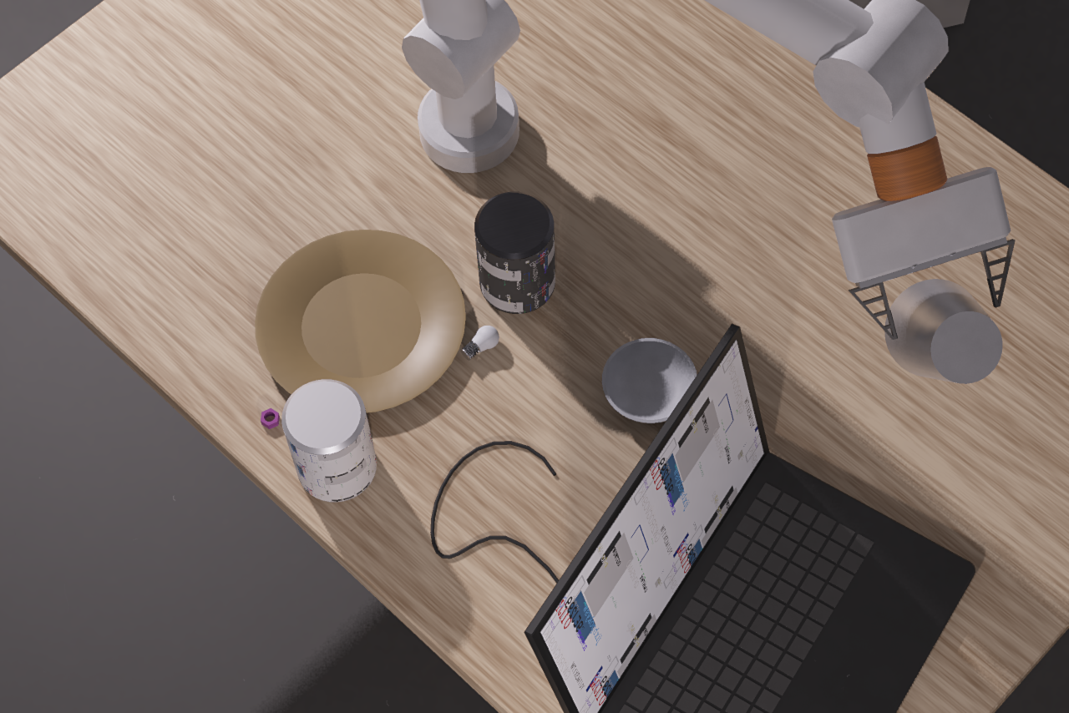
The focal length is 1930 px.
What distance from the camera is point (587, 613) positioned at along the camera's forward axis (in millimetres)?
1564

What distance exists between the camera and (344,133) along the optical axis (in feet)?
6.458

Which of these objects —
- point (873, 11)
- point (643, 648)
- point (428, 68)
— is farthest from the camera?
point (428, 68)

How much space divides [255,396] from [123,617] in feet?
2.137

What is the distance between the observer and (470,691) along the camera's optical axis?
2.309m

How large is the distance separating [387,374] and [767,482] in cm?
37.2

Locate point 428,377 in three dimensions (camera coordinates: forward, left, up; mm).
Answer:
(1817, 99, -20)

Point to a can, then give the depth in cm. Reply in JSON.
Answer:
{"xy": [515, 252], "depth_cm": 176.8}

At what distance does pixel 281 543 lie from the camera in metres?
2.405

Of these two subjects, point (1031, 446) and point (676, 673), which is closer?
point (676, 673)

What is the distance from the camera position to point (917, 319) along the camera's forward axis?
5.341ft

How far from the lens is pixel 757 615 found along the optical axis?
1.700 meters

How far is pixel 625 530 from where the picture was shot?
1570 millimetres

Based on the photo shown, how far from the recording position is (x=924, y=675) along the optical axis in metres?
1.683

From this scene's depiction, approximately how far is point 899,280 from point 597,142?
1.095 ft

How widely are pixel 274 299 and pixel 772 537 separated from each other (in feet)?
1.736

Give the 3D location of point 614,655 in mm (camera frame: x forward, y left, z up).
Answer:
(1640, -68, -254)

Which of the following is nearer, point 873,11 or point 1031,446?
point 873,11
